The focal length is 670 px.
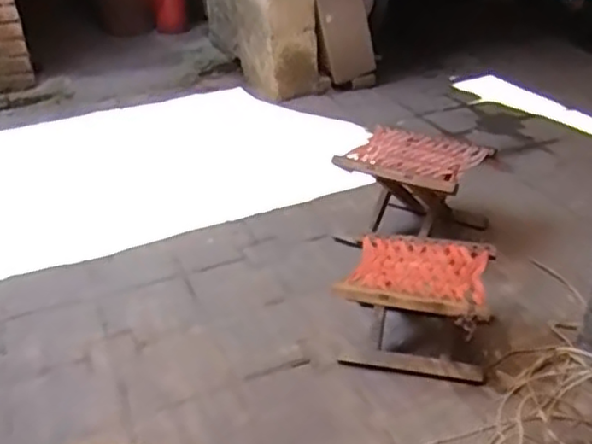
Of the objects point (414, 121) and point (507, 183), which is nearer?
point (507, 183)

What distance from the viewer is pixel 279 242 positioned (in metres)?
1.768

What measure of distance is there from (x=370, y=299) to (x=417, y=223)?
0.622 meters

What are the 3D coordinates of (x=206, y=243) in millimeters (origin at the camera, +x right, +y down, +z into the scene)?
(-238, 58, 1789)

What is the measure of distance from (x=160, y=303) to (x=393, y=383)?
588mm

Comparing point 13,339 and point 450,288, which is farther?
point 13,339

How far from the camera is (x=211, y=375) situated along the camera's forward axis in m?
1.363

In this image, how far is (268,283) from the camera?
62.59 inches

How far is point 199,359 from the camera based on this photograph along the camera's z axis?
1.410m

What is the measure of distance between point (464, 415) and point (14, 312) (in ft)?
3.352

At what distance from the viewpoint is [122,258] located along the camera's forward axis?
173.1cm

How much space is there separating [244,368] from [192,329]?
18.2cm

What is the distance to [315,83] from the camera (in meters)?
2.809

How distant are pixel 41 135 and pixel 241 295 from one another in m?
1.451

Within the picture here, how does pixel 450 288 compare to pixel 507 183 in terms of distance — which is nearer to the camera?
pixel 450 288

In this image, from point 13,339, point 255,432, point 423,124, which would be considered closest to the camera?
point 255,432

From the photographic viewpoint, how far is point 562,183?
2.102 meters

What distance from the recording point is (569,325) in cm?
137.6

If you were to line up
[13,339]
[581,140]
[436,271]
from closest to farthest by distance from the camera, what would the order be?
[436,271]
[13,339]
[581,140]

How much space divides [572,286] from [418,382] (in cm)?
51.0

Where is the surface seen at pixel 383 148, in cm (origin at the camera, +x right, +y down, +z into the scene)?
(22.0, -18.4, 167.9)

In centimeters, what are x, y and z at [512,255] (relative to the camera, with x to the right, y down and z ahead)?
(54.6, 8.5, 166.8)

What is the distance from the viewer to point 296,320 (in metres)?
1.469
